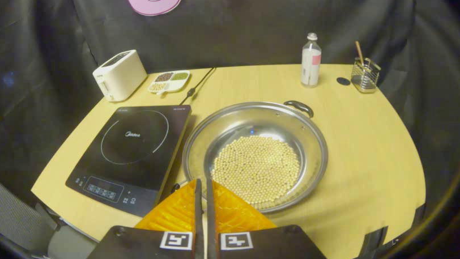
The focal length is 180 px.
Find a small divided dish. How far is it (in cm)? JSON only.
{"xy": [169, 80], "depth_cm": 69.9}
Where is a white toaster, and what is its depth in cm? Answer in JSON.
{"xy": [118, 75], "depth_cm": 61.8}
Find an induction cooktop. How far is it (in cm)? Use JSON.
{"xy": [133, 148], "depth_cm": 39.0}
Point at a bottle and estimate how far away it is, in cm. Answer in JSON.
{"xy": [310, 60], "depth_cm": 46.9}
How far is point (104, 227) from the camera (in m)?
0.263
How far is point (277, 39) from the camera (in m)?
0.607
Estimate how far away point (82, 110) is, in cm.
81.6
